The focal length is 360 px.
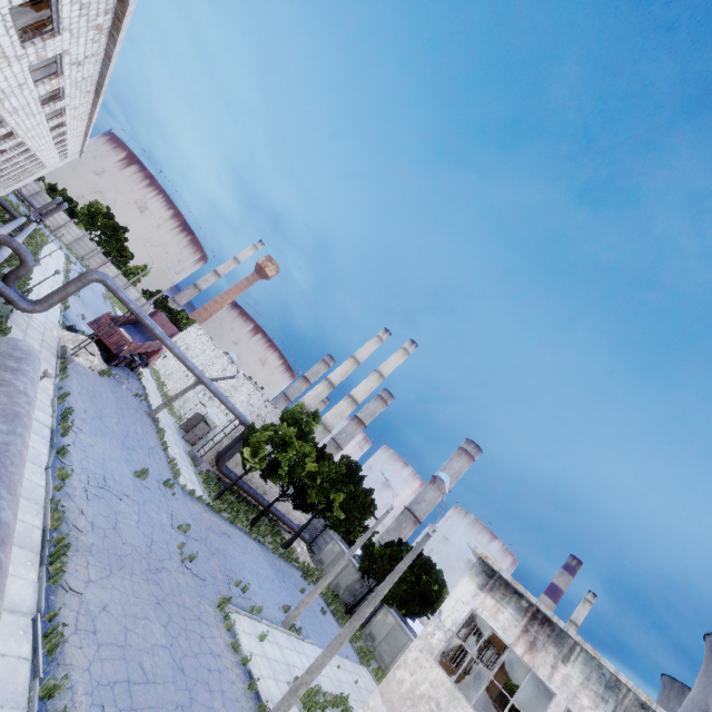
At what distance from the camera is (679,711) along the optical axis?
69.6m

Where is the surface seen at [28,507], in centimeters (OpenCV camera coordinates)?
(-989, 458, 1074)

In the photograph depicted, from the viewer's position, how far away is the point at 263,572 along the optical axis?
2384cm

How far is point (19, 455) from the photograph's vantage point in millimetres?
2783

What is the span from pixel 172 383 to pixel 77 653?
123 feet

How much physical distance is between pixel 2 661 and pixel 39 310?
18.9 meters

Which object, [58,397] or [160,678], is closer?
[160,678]

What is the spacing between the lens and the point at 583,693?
1278cm

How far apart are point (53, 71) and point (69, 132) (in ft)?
58.9

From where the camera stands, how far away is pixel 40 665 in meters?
7.53

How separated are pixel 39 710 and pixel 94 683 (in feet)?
4.93

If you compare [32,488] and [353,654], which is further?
[353,654]

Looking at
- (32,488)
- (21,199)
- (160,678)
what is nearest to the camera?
(160,678)

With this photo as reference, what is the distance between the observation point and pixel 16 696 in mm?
6891

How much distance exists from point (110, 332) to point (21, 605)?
23867 millimetres

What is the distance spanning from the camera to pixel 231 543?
22984mm

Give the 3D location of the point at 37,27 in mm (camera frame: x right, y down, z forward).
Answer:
(-8247, -8506, 9211)

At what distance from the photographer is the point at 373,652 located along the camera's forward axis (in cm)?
2978

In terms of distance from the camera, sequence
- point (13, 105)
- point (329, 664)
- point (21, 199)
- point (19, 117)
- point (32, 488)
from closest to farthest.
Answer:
1. point (32, 488)
2. point (13, 105)
3. point (19, 117)
4. point (329, 664)
5. point (21, 199)

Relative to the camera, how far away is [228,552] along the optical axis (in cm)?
2138

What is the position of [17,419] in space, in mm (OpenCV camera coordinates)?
(-2927, 553, 3076)

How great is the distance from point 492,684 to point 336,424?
34860mm
